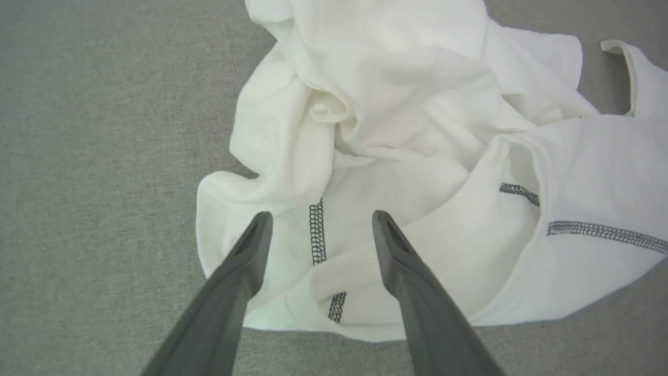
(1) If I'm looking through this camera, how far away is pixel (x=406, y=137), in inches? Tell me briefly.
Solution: The camera is separated from pixel (x=406, y=137) by 6.5 inches.
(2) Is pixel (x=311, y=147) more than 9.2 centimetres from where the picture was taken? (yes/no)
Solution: Yes
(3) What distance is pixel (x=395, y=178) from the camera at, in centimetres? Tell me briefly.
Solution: In camera coordinates, pixel (x=395, y=178) has a depth of 16.5 centimetres.
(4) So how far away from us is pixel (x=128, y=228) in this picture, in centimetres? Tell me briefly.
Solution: In camera coordinates, pixel (x=128, y=228) has a depth of 16.1 centimetres.
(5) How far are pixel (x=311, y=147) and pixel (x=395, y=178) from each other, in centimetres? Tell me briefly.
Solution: The real-world distance between pixel (x=311, y=147) and pixel (x=395, y=178) is approximately 5.8 centimetres.
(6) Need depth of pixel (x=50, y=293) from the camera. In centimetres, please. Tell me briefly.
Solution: The estimated depth of pixel (x=50, y=293) from the camera is 14.9 centimetres.
